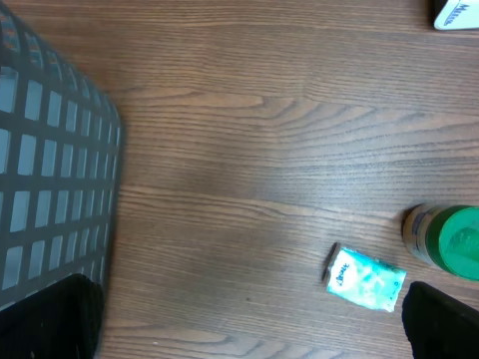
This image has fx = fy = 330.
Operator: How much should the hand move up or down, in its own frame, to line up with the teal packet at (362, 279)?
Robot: Down by 0.173m
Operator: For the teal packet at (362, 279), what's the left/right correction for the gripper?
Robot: Right by 0.120m
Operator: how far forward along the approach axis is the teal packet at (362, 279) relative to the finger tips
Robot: About 0.191m
